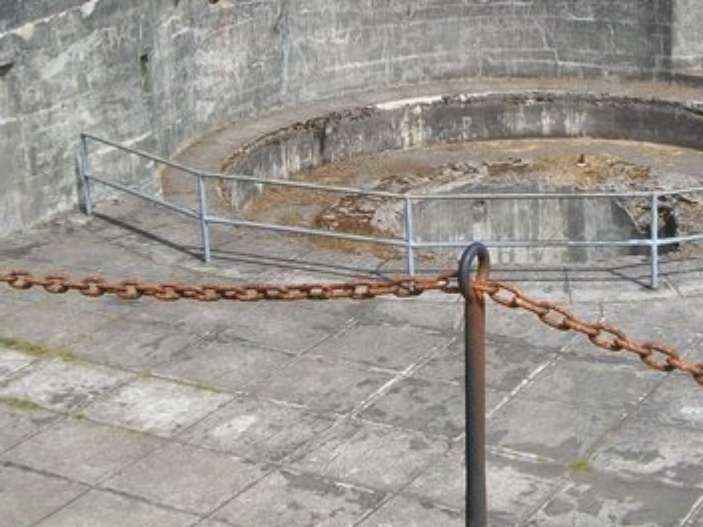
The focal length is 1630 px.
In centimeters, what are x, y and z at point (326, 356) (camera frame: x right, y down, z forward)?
(-12, 45, 807)

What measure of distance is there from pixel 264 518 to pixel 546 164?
7.24m

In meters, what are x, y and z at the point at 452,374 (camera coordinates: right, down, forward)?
(0.48, 0.52, 7.76)

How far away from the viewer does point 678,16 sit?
13.6m

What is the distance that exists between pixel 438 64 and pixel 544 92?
1.00 m

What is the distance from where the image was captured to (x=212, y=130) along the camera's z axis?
1271cm

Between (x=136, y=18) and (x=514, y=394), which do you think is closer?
(x=514, y=394)

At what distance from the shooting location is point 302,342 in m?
8.26

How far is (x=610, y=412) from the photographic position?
730 cm

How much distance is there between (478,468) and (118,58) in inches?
324

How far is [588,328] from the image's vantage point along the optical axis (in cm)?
332

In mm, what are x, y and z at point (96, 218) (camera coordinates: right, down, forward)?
(-1609, -291, 10526)

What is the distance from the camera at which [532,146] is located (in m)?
13.8

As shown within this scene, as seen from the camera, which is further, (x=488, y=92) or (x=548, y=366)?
(x=488, y=92)

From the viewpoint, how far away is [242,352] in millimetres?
8174

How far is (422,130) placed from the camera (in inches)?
547

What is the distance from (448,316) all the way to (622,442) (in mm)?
1688

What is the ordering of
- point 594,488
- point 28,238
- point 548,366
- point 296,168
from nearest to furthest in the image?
1. point 594,488
2. point 548,366
3. point 28,238
4. point 296,168

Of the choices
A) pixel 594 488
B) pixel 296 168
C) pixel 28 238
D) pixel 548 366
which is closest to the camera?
pixel 594 488

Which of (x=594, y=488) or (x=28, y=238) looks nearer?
(x=594, y=488)

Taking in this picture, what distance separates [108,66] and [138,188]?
0.91m

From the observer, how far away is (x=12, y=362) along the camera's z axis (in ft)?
26.9

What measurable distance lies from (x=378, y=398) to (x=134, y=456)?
115 centimetres
